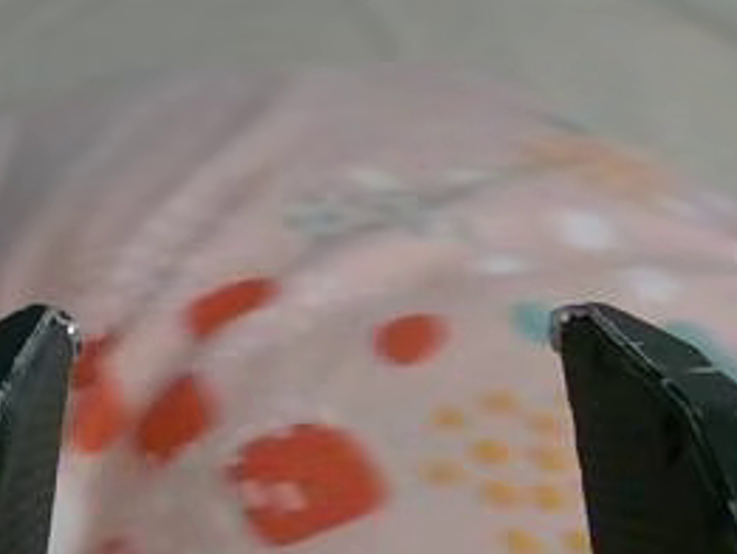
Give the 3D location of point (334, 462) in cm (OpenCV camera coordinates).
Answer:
(-0.8, 4.1, 26.2)

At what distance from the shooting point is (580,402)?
0.11m

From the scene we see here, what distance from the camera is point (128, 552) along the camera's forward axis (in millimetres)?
280

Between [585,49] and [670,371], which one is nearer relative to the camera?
[670,371]

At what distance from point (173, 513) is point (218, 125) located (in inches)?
7.86

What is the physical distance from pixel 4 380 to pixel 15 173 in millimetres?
399

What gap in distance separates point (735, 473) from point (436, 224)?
267 millimetres

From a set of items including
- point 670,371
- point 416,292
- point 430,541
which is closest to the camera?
point 670,371

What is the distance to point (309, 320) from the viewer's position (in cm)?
30.7

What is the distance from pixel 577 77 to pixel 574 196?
0.48m

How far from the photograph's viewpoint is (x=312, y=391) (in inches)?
11.16

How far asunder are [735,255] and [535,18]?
535 mm

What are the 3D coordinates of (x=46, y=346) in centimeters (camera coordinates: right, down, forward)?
(-2.8, 0.6, 10.0)

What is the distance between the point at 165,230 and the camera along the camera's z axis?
1.221 ft

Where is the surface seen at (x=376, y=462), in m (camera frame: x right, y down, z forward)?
(0.001, 0.041, 0.260)

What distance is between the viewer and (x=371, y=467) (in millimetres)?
259

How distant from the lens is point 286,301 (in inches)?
12.50

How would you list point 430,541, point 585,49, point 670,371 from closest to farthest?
1. point 670,371
2. point 430,541
3. point 585,49

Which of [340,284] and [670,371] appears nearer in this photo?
[670,371]

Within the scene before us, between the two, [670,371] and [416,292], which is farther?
[416,292]

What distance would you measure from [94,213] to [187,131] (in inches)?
2.24

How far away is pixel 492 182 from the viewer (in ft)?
1.25

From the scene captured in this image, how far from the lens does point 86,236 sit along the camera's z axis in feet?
1.28
